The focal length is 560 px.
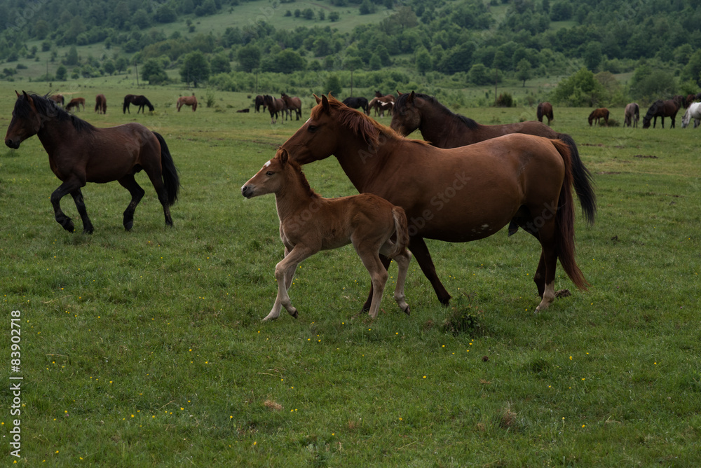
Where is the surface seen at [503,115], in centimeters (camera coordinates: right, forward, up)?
(1076, 3934, 834)

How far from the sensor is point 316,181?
1634 cm

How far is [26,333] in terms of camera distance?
5938 mm

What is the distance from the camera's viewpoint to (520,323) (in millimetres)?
6641

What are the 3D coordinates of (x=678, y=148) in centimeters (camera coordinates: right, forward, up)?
(1395, 2380, 362)

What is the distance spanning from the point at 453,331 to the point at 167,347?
10.1ft

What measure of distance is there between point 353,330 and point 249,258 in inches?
133

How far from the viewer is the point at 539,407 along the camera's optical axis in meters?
4.77

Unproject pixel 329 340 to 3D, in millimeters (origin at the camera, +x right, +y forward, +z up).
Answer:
(-225, 6086, -1161)

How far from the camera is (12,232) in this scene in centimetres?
994

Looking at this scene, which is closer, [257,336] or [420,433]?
[420,433]

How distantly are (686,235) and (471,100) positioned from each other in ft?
162

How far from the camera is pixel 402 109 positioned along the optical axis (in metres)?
9.84

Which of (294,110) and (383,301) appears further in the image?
(294,110)

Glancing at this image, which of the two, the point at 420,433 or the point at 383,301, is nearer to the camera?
the point at 420,433

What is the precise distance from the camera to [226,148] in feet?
73.6

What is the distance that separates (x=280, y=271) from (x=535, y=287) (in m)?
3.91

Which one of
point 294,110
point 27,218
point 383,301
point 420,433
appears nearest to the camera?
point 420,433

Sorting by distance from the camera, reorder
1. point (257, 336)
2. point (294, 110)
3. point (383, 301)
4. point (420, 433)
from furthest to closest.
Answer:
point (294, 110)
point (383, 301)
point (257, 336)
point (420, 433)

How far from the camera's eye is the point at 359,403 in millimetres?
4809

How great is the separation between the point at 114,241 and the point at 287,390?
595 cm

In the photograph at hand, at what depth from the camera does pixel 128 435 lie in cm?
427

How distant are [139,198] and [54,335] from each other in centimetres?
560
